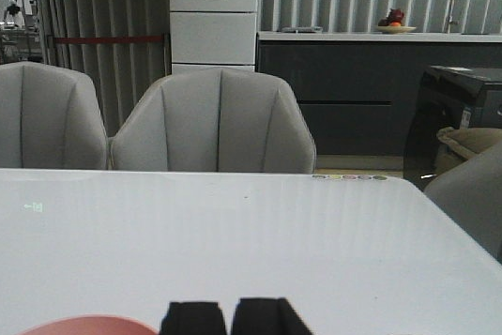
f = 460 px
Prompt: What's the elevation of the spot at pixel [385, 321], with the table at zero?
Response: Its height is 0.0 centimeters.

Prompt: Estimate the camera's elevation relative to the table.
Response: The camera is at 27.3 centimeters.

